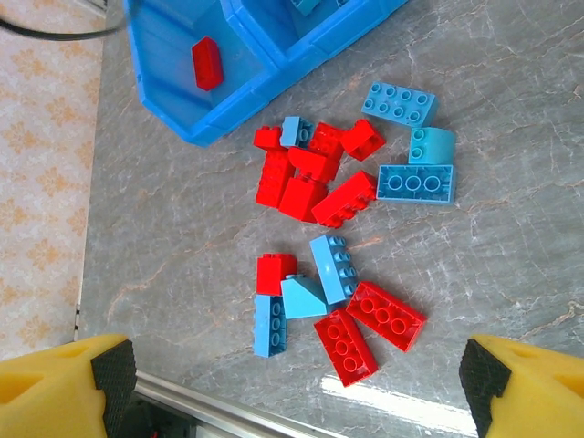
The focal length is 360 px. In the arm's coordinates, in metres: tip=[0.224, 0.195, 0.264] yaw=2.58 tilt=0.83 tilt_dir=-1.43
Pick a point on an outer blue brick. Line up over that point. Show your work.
Outer blue brick: at (399, 102)
Going straight down, the gripper lands at: (470, 294)
Error right in the image ≈ -0.045 m
Error up in the image ≈ 0.173 m
Image right, in the arm's axes = (cos(yaw), sin(yaw)) = (cos(2.58), sin(2.58)) = (-0.846, 0.533)
Image up, in the arm's axes = (-sin(yaw), cos(yaw)) = (-0.533, -0.846)
Move = error right · image right + error up · image up = -0.045 · (-0.846, 0.533) + 0.173 · (-0.533, -0.846) = (-0.054, -0.170) m
Goal = tip + move = (0.224, 0.195) + (-0.054, -0.170) = (0.170, 0.025) m
Distance to move = √((-0.054)² + (-0.170)²) = 0.178 m
Lined up already (within 0.02 m)? 0.178 ≥ 0.02, so no
